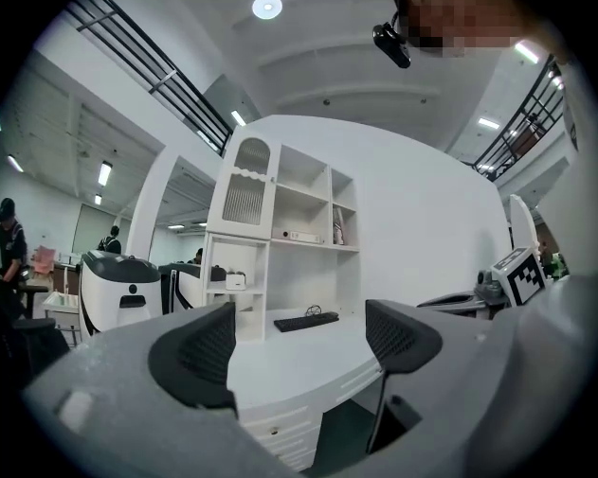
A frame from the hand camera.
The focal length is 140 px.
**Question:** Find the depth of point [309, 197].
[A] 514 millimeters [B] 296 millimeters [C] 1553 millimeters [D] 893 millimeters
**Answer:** D

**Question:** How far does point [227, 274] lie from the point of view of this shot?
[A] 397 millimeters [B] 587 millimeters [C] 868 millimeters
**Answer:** B

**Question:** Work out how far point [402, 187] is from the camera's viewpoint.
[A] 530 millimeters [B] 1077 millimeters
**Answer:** B

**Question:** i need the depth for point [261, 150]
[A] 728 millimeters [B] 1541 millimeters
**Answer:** A

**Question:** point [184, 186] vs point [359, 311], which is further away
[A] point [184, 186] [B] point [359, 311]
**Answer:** A

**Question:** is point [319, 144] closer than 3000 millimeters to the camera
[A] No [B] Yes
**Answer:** B

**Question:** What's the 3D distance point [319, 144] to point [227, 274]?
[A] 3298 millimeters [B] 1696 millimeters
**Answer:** B

